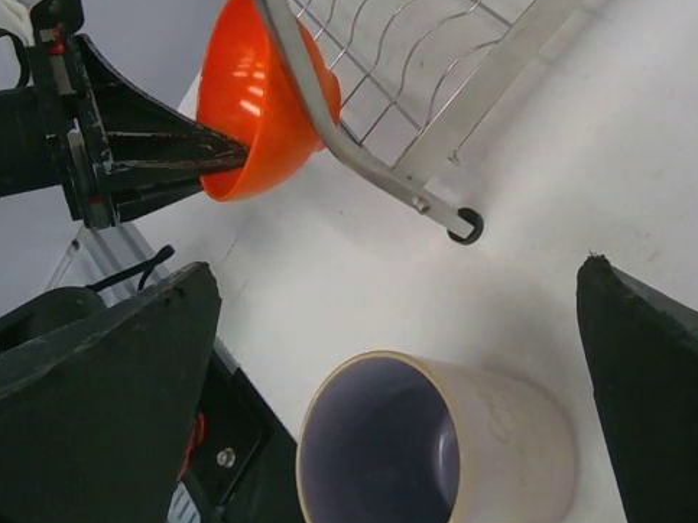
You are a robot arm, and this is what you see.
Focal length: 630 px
Where does the orange bowl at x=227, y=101 sit, left or right, with respect to the gripper? Return JSON. Answer: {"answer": "left"}
What's the distance from the claw tips to the mug at x=437, y=444 in metres? Return JSON. Answer: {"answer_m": 0.221}
Forward distance along the gripper's axis, fingertips to the orange bowl in metres? Return JSON. Answer: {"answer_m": 0.198}
